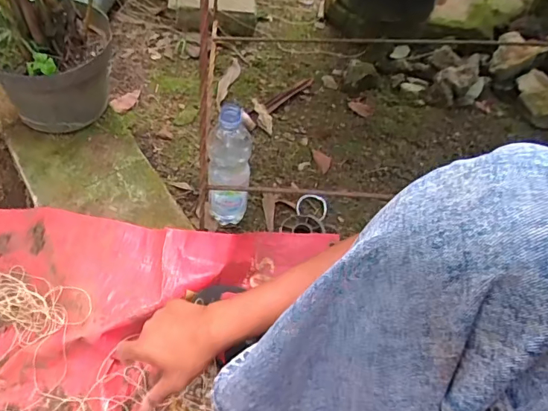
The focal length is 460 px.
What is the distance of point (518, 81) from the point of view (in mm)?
1181

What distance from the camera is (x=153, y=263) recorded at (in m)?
0.67

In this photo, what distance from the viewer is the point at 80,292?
62.6 cm

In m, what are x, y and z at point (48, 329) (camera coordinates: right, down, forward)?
(-0.318, 0.175, 0.612)

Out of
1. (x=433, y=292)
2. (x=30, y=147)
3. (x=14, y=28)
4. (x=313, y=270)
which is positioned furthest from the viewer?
(x=30, y=147)

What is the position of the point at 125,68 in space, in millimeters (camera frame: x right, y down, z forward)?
(-367, -339, 1106)

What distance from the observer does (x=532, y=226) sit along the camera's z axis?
0.22 metres

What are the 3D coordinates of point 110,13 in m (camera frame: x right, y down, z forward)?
(-0.465, -0.547, 1.272)

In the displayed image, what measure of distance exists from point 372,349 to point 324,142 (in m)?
0.75

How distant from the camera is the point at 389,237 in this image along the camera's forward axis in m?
0.27

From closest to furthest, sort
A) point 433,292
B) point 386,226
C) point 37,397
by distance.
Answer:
point 433,292, point 386,226, point 37,397

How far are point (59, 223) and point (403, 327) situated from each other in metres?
0.59

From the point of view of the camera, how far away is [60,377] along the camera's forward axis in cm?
61.3

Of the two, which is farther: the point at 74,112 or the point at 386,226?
the point at 74,112

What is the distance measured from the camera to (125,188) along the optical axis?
29.82 inches

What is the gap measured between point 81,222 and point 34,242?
0.292 ft

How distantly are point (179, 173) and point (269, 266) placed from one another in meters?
0.27

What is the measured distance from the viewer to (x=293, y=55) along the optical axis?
122.6 cm

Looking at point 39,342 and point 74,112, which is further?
point 74,112

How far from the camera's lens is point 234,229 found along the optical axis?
2.735 feet

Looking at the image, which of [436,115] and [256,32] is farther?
[256,32]

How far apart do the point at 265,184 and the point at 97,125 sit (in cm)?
33.7

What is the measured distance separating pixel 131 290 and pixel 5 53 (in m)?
0.47
